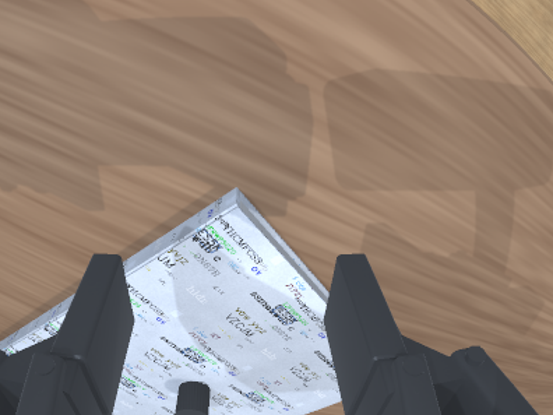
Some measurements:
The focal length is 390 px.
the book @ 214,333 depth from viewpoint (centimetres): 16.1
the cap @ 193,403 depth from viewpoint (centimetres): 17.1
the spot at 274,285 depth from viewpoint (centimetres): 14.7
